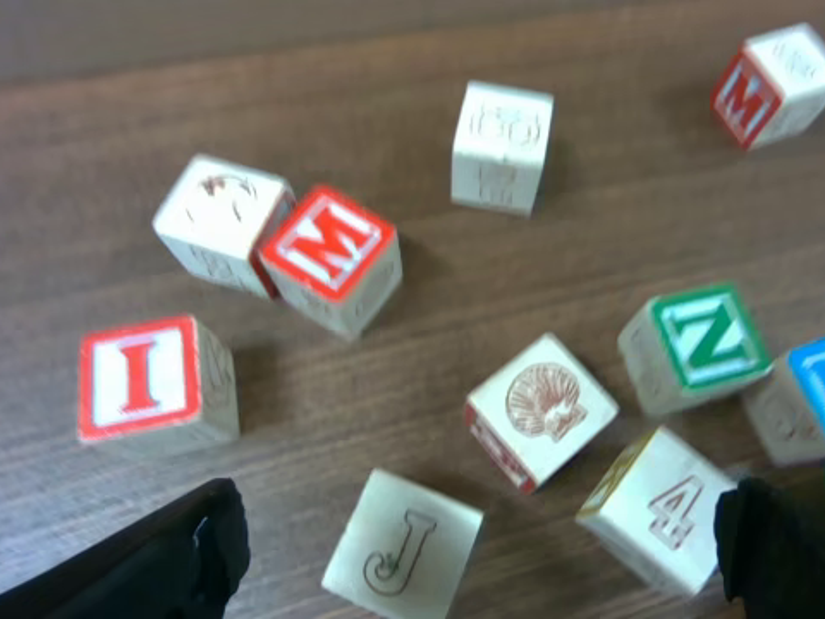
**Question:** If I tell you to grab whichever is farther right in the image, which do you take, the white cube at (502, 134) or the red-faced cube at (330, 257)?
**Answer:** The white cube

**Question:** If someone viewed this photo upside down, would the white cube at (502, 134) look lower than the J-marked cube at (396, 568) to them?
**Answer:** Yes

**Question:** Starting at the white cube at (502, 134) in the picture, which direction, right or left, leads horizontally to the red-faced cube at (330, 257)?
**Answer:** Left

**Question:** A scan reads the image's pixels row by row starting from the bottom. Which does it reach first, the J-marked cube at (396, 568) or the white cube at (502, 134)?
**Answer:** The J-marked cube

